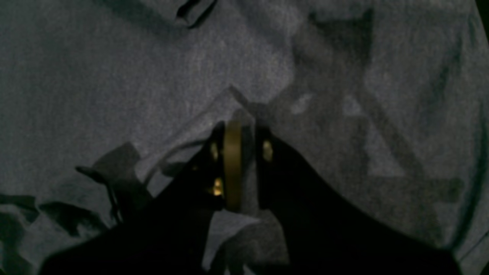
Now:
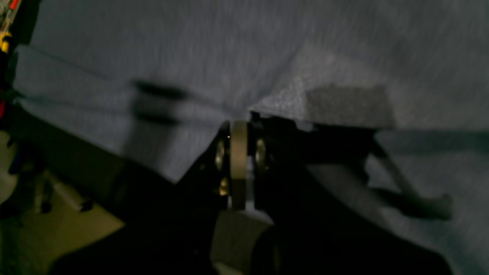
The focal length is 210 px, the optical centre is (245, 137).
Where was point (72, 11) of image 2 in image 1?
out of view
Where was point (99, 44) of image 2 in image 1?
out of view
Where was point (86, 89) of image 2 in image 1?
out of view
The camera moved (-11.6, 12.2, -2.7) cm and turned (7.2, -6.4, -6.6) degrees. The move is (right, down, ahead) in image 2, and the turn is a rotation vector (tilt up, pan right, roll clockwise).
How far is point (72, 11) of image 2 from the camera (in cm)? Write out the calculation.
Same point in image 1: out of view, so can't triangulate
Estimated depth ≈ 28.1 cm
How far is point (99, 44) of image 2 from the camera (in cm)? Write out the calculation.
Same point in image 1: out of view, so can't triangulate
Estimated depth ≈ 26.2 cm
